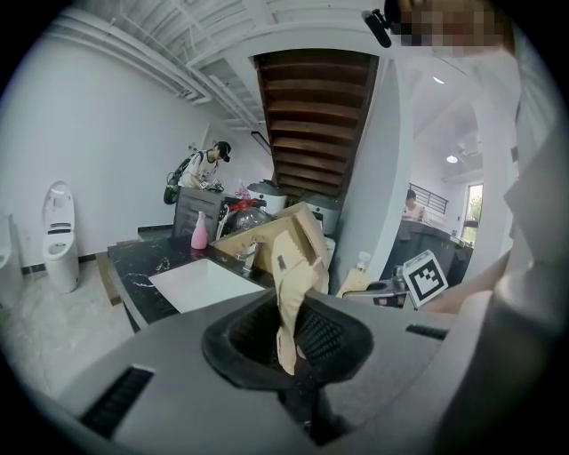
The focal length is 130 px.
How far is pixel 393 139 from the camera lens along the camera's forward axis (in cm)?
68.3

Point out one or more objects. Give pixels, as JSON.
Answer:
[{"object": "packet", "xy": [292, 279]}]

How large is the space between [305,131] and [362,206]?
4.227 feet

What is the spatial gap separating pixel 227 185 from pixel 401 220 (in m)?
3.403

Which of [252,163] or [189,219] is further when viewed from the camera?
[252,163]

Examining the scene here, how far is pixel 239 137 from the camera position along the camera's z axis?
293.9cm

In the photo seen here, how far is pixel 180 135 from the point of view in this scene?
162.2cm

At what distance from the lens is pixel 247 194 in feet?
4.008

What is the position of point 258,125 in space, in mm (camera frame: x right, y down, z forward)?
(-562, -2173, 2515)

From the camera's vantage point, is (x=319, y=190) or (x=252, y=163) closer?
(x=319, y=190)

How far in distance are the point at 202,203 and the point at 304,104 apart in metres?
1.699

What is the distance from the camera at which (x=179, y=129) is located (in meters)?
1.557

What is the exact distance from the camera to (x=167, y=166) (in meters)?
1.644

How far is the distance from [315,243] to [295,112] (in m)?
1.800

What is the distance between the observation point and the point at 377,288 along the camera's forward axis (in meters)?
0.237

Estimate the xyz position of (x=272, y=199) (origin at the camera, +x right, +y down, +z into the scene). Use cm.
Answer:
(-14.3, -31.6, 163.9)

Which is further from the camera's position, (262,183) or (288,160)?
(288,160)

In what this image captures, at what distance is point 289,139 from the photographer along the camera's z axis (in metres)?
1.928
